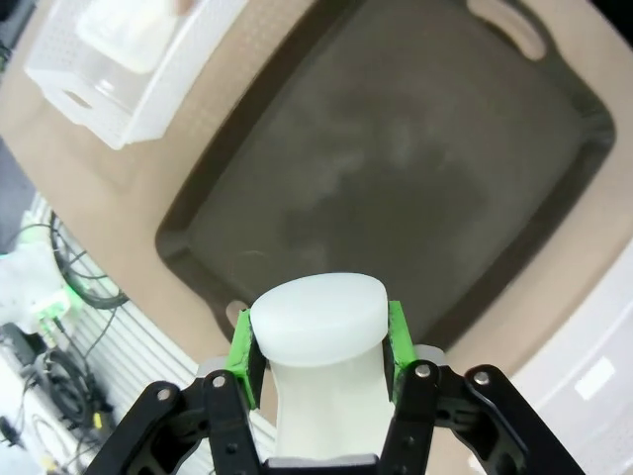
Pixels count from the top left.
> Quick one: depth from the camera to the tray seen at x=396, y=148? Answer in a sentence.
Seen from the camera, the tray seen at x=396, y=148 lies at a depth of 29.9 centimeters.
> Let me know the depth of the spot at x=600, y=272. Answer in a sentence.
The spot at x=600, y=272 is at a depth of 28.4 centimeters.
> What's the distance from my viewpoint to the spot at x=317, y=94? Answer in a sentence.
Relative to the camera, the spot at x=317, y=94 sits at a depth of 30.1 centimeters.
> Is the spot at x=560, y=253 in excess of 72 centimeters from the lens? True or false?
false
